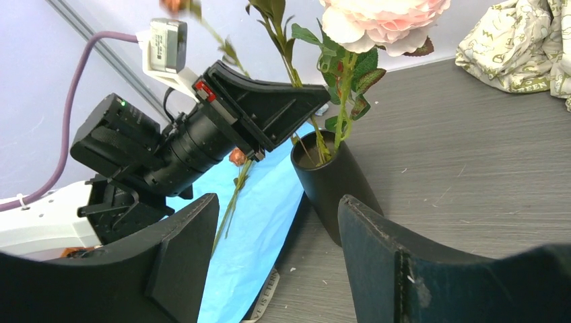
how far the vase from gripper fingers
224 mm.
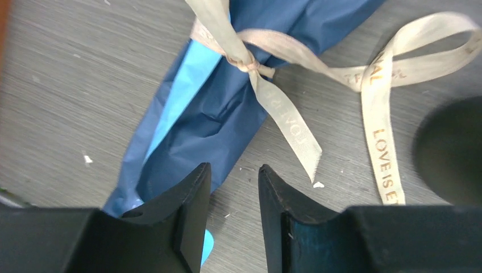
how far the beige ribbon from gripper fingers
163 mm.
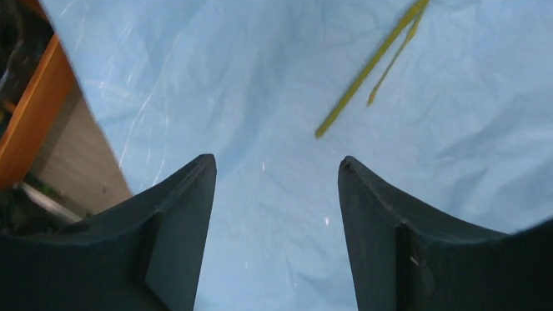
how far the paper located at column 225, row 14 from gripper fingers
185 mm.
